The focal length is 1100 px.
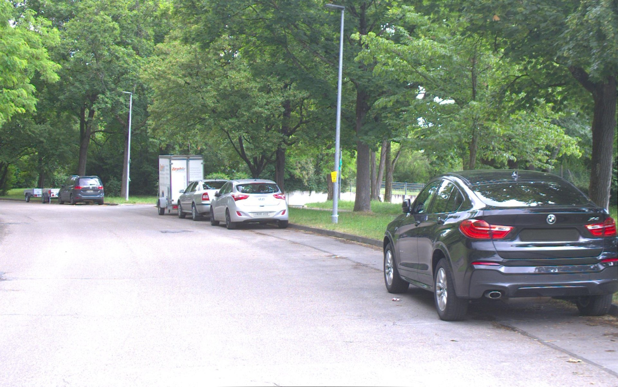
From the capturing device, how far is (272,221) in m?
32.1

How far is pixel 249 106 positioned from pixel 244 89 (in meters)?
0.69

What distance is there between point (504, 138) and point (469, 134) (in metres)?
0.97

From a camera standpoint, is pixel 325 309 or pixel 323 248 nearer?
pixel 325 309

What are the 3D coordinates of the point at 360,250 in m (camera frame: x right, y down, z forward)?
(1.15, 1.29, 23.68)

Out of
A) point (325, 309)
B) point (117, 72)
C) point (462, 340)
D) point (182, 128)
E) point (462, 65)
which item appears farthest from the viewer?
point (117, 72)

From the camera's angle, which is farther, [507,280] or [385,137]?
[385,137]

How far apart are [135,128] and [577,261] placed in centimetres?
5696

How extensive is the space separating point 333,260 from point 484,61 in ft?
19.5

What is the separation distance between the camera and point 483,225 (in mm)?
11328

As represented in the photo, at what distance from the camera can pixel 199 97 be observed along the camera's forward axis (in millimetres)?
42245

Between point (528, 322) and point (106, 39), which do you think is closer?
point (528, 322)

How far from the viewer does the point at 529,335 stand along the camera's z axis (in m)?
11.1

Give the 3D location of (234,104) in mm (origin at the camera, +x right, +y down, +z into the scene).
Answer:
(-2767, -3211, 42093)

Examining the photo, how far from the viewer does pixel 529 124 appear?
24.4 m

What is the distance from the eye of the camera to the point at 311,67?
3788 centimetres

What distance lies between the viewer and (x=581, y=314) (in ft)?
41.3

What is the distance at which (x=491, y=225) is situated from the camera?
11275 millimetres

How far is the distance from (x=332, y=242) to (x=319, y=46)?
1052 cm

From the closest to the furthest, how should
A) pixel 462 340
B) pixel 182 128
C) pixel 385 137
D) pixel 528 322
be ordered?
pixel 462 340 → pixel 528 322 → pixel 385 137 → pixel 182 128

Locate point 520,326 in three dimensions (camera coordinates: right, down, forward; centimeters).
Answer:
(225, 143, 1162)

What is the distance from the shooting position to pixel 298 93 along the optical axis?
1685 inches

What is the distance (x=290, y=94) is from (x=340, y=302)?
29.2 m
